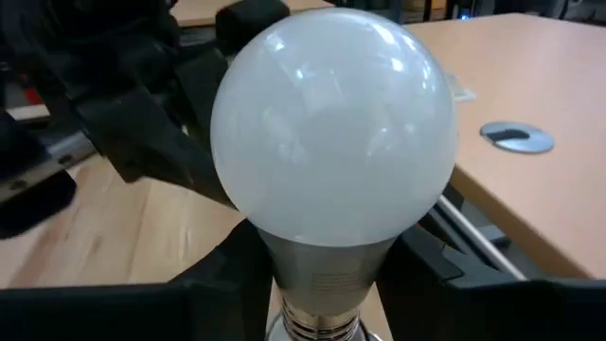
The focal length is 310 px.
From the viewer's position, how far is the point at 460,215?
24.9 cm

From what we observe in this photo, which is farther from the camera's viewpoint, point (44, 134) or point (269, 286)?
point (44, 134)

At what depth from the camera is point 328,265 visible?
68mm

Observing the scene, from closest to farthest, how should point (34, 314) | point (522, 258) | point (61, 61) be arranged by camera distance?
point (34, 314) → point (61, 61) → point (522, 258)

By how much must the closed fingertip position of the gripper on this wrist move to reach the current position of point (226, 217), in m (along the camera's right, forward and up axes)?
(-0.079, 0.177, -0.027)

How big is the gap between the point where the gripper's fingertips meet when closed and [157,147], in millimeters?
84

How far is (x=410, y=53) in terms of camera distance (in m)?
0.060

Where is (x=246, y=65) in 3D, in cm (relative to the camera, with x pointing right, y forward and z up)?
(-1.1, 6.1, 2.0)

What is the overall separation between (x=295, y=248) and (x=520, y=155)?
0.356 meters

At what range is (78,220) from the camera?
29.4 centimetres

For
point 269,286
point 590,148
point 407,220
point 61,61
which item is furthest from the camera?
point 590,148

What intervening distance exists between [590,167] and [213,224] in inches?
14.70

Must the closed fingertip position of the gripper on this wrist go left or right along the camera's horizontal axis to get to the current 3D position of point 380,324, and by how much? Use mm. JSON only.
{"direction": "right", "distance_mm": 40}

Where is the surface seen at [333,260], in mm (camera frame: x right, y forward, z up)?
(7, 66, -19)

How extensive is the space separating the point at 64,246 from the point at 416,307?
0.998ft

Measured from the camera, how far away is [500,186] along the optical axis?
0.951 ft

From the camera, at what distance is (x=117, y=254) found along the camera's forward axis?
25.6cm

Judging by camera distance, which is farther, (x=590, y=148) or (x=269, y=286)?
(x=590, y=148)

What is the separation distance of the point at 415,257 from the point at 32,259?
1.040 ft

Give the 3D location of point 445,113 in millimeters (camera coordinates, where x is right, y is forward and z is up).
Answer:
(29, 61, 11)

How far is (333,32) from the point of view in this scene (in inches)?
2.30

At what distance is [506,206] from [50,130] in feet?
1.066

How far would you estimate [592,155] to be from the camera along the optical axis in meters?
0.322

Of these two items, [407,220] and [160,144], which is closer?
[407,220]

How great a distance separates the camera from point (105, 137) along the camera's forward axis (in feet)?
0.433

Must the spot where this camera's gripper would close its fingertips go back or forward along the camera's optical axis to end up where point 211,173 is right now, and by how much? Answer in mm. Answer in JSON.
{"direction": "forward", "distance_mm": 30}

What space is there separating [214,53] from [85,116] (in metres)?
0.063
